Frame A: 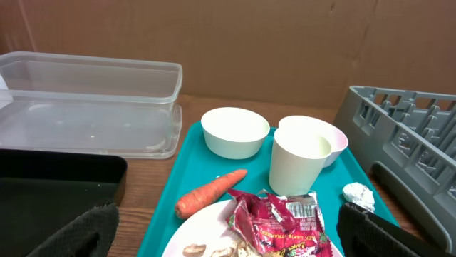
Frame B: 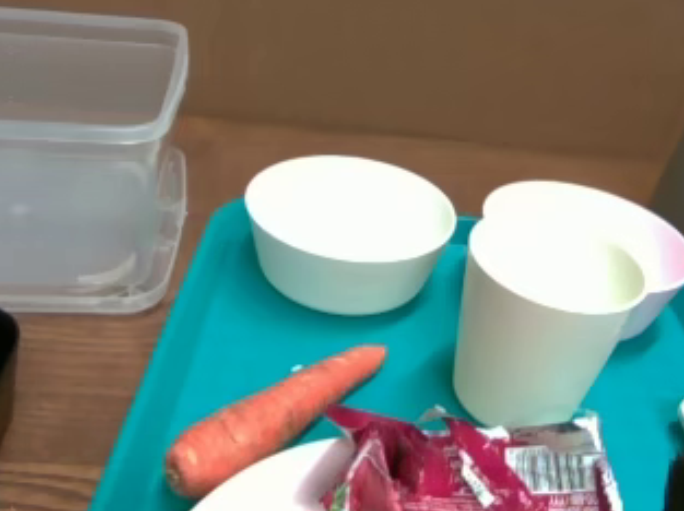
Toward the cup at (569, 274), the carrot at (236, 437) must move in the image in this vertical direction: up.
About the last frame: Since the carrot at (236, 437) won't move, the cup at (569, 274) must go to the left in the image to meet it.
